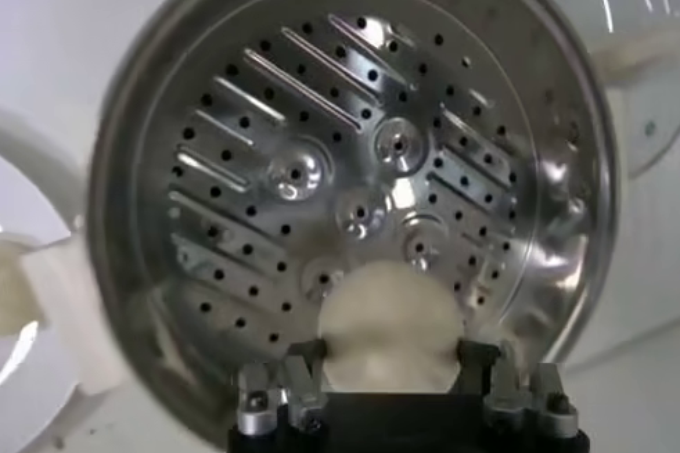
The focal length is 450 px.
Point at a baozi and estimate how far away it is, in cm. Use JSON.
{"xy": [389, 324], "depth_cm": 22.9}
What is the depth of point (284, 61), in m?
0.270
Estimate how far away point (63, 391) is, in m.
0.385
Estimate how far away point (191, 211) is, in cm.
27.0
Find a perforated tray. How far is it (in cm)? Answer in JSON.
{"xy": [352, 208], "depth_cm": 29.8}
